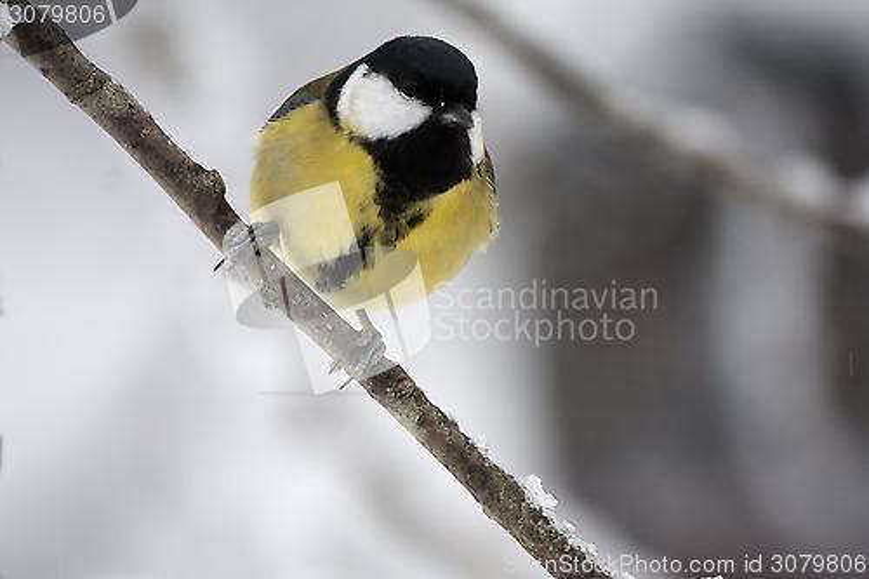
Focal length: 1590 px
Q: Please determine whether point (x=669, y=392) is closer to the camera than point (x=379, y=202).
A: Nope
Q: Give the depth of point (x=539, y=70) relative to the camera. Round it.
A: 49 cm
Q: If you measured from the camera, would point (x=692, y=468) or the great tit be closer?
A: The great tit
